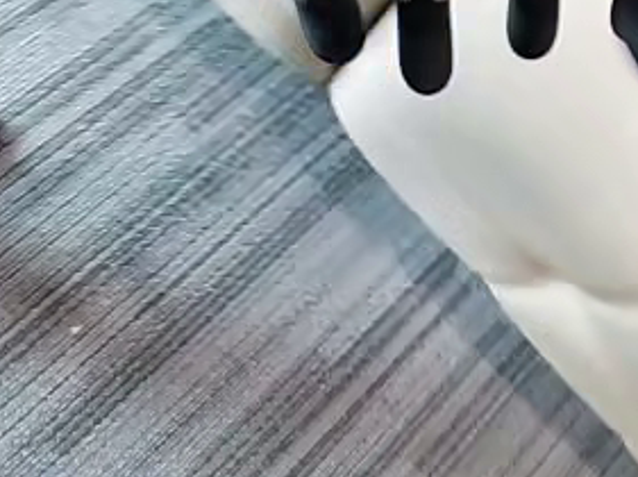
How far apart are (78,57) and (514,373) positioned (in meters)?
0.460

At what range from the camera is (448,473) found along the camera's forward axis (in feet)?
2.027

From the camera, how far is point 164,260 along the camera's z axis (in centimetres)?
61.4

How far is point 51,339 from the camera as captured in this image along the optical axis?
0.604m

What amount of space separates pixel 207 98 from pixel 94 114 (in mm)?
86

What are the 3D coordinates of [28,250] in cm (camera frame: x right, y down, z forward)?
(-21.4, 0.7, 60.7)

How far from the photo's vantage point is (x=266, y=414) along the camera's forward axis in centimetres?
61.0

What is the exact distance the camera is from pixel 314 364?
2.025 feet

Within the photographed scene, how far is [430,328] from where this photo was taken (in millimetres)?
627

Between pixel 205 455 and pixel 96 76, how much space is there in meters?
0.319

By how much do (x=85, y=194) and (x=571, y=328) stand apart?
39.6 cm

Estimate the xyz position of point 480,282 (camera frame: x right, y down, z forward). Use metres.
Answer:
(0.149, 0.042, 0.633)

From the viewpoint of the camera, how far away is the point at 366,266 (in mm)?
627

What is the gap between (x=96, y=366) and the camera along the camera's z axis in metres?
0.604

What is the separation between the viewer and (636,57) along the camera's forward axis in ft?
0.219

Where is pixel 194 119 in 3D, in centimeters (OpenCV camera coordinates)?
(-10.0, -10.2, 62.4)

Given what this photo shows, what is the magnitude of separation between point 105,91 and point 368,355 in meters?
0.308

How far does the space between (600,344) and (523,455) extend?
222mm
